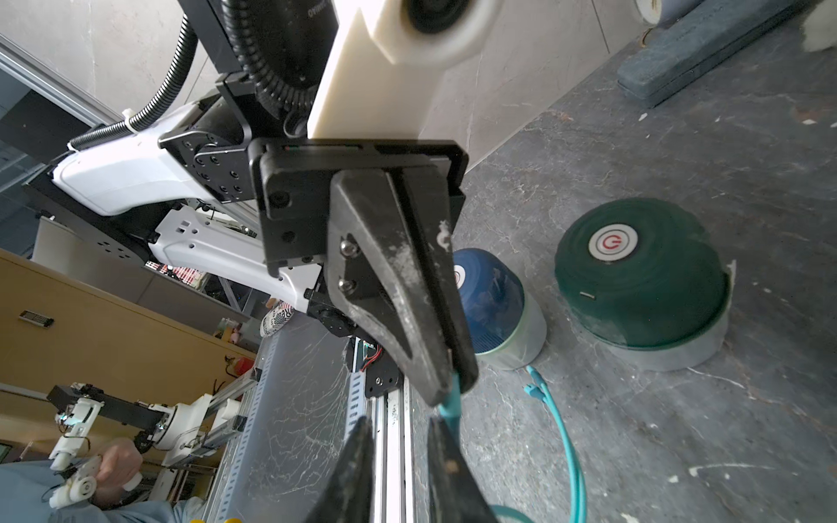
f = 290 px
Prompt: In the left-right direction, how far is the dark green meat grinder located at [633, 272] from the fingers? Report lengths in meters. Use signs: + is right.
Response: +0.134

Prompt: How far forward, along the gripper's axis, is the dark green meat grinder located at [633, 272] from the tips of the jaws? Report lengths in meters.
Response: 0.089

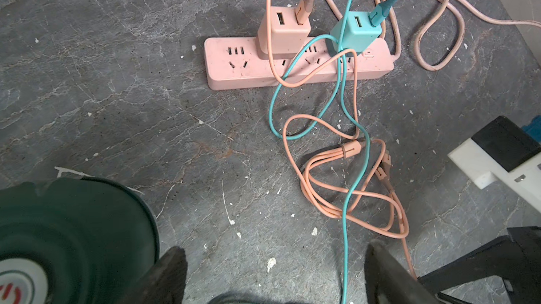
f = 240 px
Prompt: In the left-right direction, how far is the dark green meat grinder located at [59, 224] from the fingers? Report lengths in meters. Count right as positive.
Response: -0.089

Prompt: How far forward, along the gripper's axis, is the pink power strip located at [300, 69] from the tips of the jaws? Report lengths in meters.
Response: 0.197

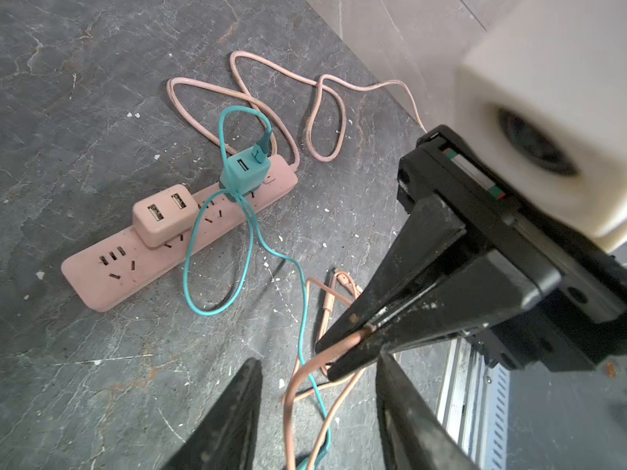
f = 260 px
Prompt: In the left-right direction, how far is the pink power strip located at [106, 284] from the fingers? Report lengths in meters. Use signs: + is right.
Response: -0.164

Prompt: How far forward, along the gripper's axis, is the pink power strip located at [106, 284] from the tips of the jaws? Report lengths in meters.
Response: 0.099

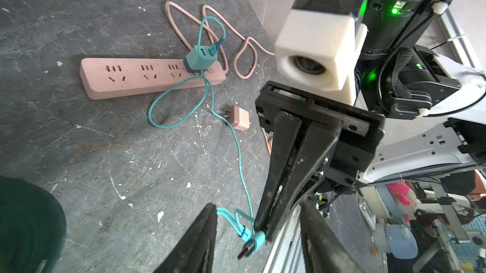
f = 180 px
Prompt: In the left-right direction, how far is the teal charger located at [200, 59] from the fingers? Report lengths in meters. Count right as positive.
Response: -0.096

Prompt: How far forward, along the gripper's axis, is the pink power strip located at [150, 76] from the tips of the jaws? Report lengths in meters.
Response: 0.201

